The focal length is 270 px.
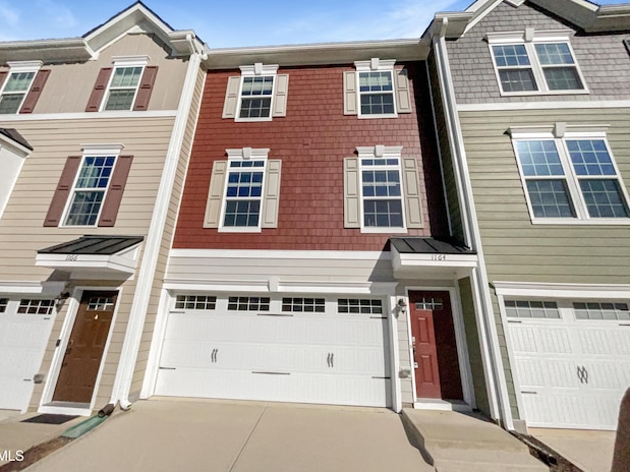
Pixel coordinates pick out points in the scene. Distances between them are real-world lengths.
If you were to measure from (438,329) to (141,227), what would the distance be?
7546mm

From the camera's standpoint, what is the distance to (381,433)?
4.88 m

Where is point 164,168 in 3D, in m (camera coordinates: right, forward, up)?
(-3.98, 7.11, 1.79)

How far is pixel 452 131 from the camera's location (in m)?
6.84

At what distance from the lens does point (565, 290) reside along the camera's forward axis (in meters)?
5.69

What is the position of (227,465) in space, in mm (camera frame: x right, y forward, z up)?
(-1274, 3965, -3335)

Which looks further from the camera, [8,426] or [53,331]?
[53,331]

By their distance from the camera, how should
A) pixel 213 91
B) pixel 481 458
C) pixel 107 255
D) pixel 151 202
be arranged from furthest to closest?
pixel 213 91 → pixel 151 202 → pixel 107 255 → pixel 481 458

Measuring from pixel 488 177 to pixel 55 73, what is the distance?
43.3 ft

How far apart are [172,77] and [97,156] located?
319 centimetres

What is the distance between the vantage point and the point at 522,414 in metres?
5.10

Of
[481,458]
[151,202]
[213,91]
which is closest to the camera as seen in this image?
[481,458]

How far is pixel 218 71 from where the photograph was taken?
9.03 metres

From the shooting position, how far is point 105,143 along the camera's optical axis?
752cm

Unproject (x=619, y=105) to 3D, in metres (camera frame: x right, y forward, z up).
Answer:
(7.53, 6.77, 3.24)

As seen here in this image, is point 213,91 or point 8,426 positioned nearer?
point 8,426

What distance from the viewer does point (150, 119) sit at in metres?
7.71

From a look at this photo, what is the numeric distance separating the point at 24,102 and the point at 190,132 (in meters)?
5.33

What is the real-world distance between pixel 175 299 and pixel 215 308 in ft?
3.59

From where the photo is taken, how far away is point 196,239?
23.5ft

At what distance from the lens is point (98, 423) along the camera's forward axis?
507cm

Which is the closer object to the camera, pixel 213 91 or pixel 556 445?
pixel 556 445

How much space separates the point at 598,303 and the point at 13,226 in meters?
13.9
